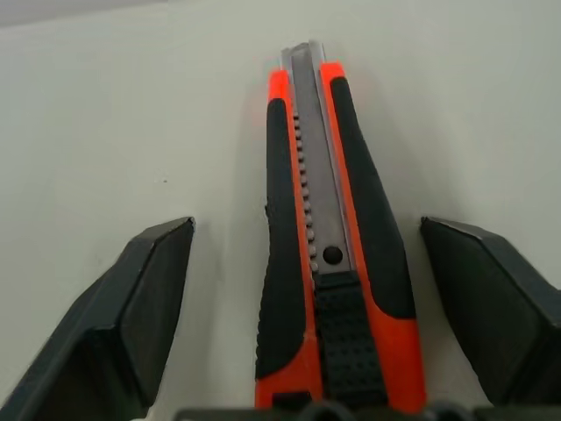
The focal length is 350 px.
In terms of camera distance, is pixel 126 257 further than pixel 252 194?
No

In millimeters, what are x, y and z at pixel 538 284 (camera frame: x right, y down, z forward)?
(47, 13, 62)

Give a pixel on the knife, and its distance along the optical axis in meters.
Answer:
(329, 262), 0.083 meters

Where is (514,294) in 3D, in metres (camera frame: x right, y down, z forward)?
(0.043, 0.015, 0.062)

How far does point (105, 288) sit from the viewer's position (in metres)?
0.064

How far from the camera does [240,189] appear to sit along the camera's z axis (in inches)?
4.49

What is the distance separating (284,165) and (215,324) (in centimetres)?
4.7

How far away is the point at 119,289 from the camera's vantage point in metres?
0.063

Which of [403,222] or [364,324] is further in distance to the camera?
[403,222]

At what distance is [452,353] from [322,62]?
9.8cm

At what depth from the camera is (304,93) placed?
0.375ft

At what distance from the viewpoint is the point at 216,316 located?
0.305 feet

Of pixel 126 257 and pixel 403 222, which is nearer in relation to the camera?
pixel 126 257

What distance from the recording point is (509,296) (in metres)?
0.063

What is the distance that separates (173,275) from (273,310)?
0.026m

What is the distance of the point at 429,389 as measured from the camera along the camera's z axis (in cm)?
8.2

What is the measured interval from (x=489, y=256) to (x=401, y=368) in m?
0.029

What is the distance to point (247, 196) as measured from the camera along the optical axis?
0.368 feet
